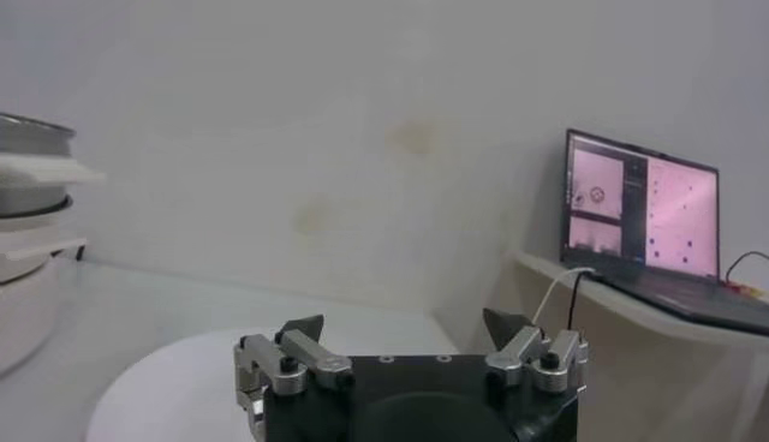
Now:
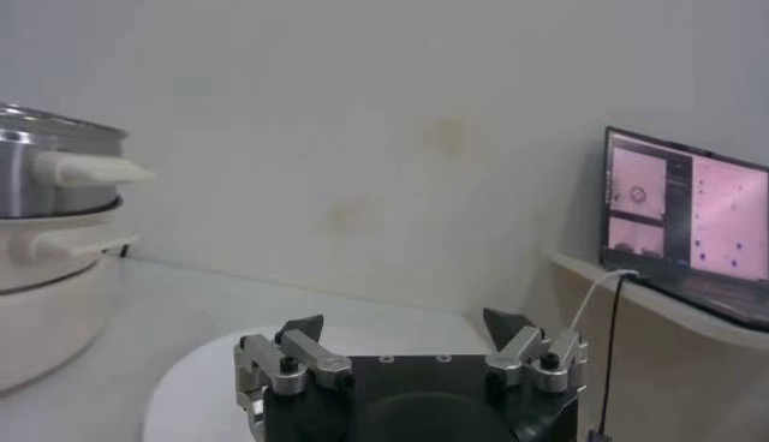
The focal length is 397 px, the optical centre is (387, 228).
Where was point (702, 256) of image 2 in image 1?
[656, 253]
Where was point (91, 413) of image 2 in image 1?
[33, 424]
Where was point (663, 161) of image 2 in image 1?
[621, 162]
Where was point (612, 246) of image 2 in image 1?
[572, 245]
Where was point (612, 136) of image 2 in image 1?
[572, 138]
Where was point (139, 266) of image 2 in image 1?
[93, 268]
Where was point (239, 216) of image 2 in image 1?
[203, 217]
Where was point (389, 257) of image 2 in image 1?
[357, 258]
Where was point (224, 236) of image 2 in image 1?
[187, 237]
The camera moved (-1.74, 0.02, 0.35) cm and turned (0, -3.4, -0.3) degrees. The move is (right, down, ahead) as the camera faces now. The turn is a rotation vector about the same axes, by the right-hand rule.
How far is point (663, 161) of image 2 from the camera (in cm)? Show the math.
In image 1: (621, 162)
Lens distortion: small
With the camera's turn undone = (621, 162) rotated by (0, 3.4, 0.3) degrees = (654, 161)
Parallax in x = 654 - 663 = -9 px, too small to triangulate
Depth by eye ≈ 72.4 cm
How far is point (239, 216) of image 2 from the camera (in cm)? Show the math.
In image 1: (203, 217)
Lens distortion: small
With the camera's turn undone = (203, 217) rotated by (0, 3.4, 0.3) degrees = (231, 216)
Parallax in x = 231 - 239 = -8 px, too small to triangulate
Depth by eye ≈ 67.9 cm
